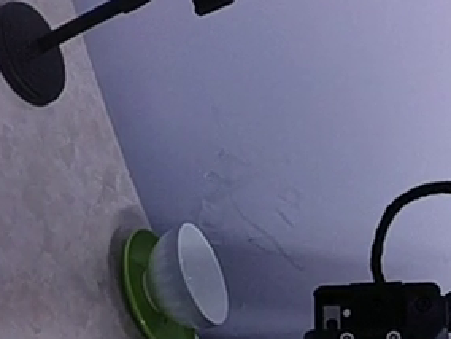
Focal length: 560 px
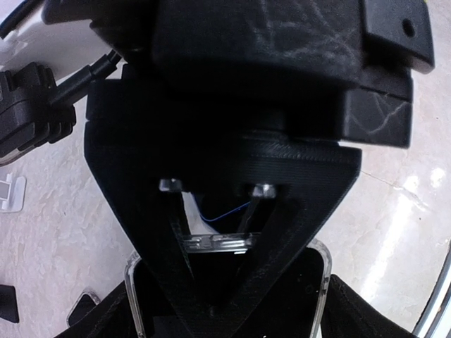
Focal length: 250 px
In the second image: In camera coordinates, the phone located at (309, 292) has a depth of 8.0 centimeters.
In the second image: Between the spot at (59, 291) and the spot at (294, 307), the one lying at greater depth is the spot at (59, 291).
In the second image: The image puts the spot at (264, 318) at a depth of 8.2 centimeters.
